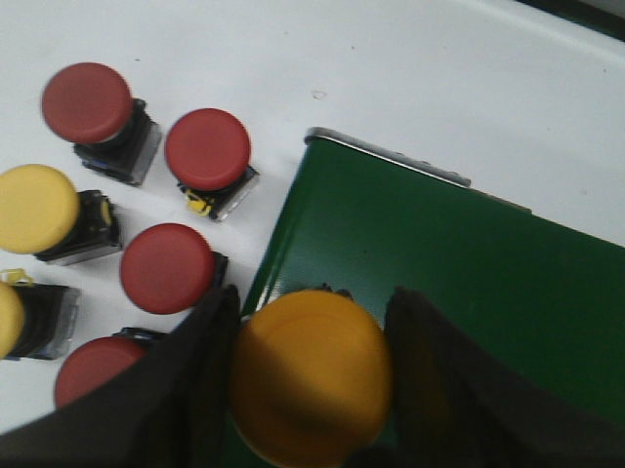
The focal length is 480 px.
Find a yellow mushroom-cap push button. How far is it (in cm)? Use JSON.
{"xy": [311, 379], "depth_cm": 10.8}
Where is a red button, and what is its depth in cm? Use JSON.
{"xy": [207, 145], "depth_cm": 21.5}
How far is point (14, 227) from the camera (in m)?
0.199
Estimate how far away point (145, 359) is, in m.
0.086
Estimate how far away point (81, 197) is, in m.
0.239
